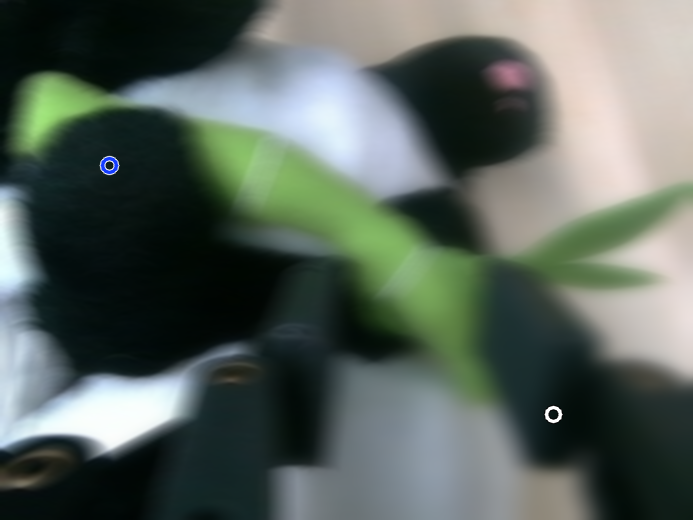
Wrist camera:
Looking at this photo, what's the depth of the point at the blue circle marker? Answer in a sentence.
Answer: The point at the blue circle marker sits about 0.089 m away.
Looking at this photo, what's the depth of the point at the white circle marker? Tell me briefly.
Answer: 0.067 m from the camera.
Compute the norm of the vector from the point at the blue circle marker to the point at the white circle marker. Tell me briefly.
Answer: About 0.087 m apart.
